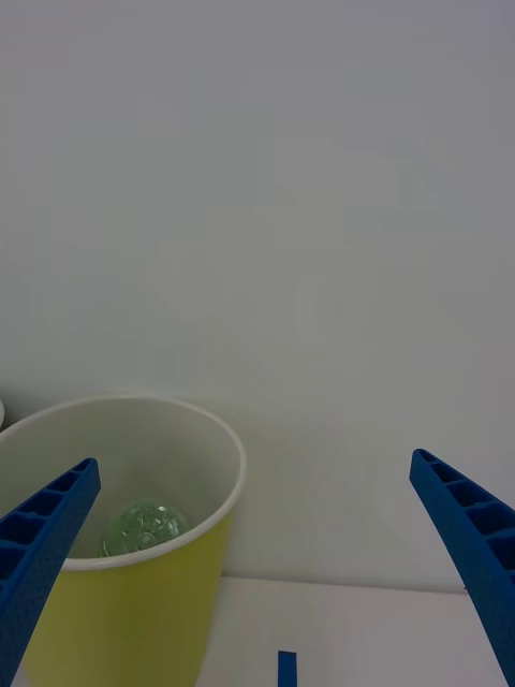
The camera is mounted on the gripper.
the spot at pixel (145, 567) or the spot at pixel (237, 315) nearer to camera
spot at pixel (145, 567)
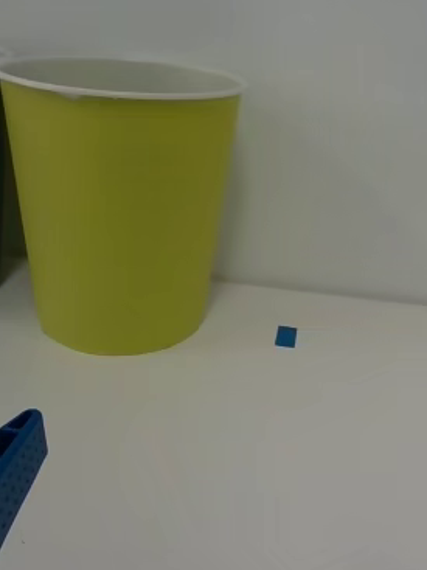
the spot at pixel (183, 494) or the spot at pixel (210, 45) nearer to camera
spot at pixel (183, 494)
